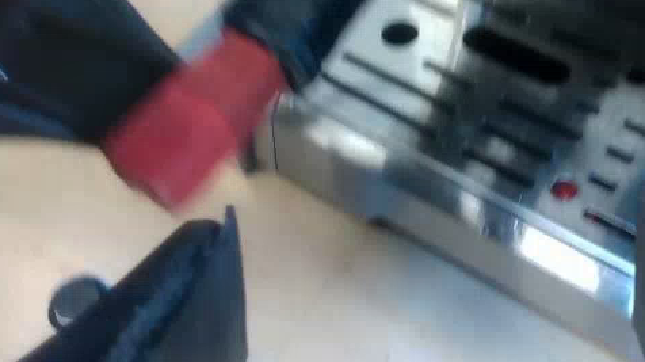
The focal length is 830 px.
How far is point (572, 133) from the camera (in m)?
0.361
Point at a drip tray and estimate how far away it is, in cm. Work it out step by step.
Pixel: (495, 122)
Endpoints: (517, 294), (628, 26)
Size in the image = √((628 - 517)² + (294 - 26)²) = 290 px
Actual size ≈ 13.7 cm
Depth = focal length × actual size / size in the image = 830 × 13.7 / 290 = 39.2 cm
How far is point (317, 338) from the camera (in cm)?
37.8
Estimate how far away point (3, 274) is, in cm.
41.7
